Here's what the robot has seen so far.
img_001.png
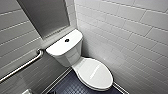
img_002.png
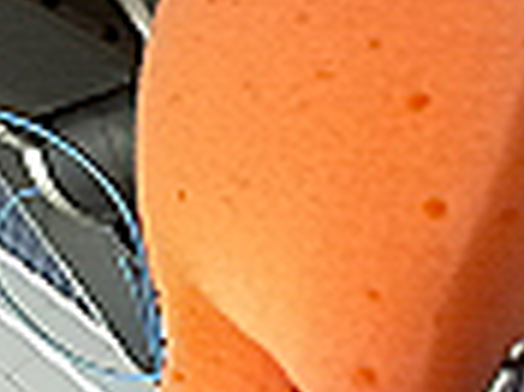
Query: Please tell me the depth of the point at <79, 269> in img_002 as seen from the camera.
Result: roughly 50.0 cm
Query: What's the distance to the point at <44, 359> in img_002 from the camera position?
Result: roughly 104.4 cm
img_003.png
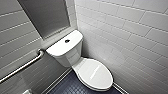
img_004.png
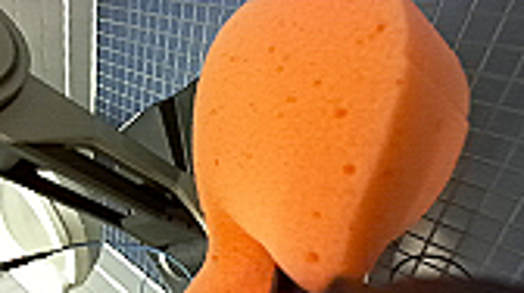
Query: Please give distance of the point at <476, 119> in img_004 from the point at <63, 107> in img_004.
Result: roughly 69.4 cm
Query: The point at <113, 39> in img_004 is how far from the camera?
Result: roughly 103.7 cm
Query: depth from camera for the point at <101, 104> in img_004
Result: roughly 115.9 cm
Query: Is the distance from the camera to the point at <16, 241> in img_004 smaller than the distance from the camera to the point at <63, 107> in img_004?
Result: no
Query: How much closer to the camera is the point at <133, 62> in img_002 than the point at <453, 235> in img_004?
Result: 34.2 cm
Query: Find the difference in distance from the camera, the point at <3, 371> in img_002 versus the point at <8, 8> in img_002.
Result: roughly 78.8 cm
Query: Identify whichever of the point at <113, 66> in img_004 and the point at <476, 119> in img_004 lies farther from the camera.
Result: the point at <113, 66> in img_004
